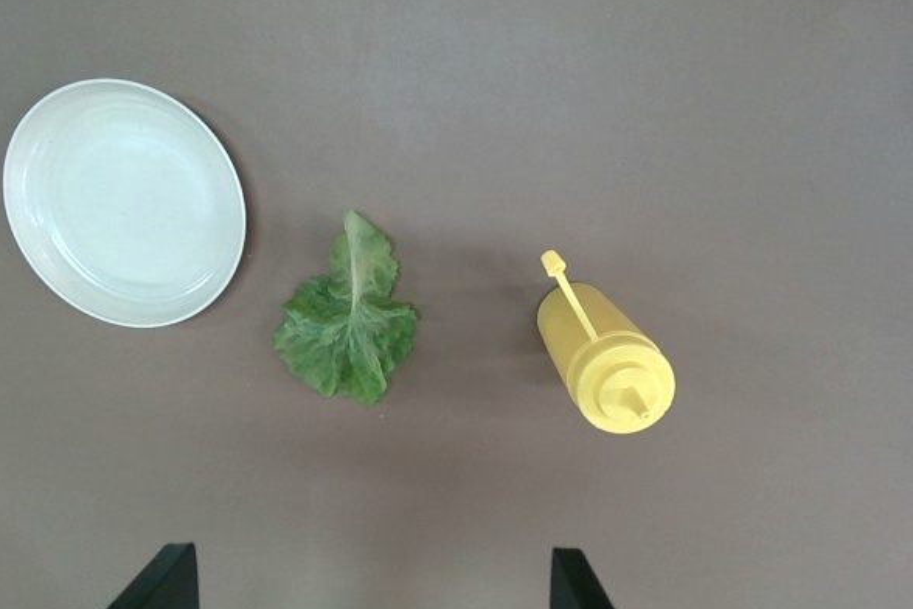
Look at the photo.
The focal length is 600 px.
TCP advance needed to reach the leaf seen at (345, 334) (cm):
36.4
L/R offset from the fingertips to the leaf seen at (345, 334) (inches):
left: 2.0
